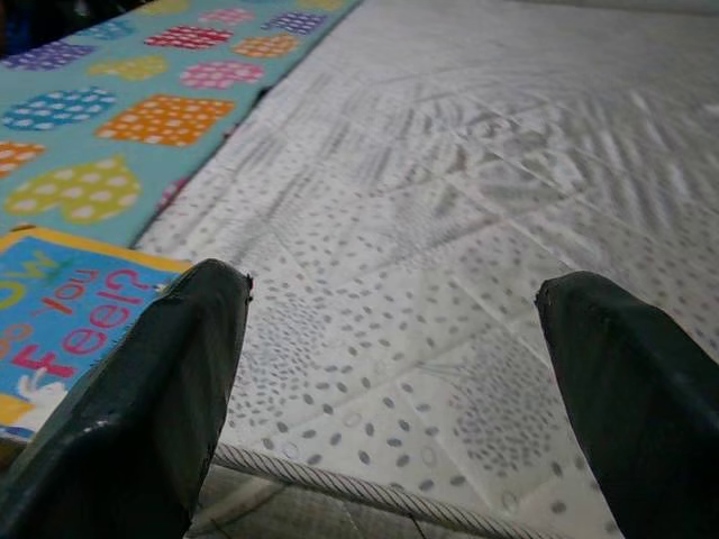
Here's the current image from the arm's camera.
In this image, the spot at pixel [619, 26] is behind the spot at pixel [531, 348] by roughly 72.0 cm.
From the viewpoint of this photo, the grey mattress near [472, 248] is 41.3 cm away.
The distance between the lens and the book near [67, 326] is 32.4 cm.
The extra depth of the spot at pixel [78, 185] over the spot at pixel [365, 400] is 18.6 cm.
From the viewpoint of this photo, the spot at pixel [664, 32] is 101.4 cm away.
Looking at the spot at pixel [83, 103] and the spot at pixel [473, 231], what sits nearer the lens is the spot at pixel [473, 231].
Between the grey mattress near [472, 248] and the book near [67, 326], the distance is 32.6 cm.
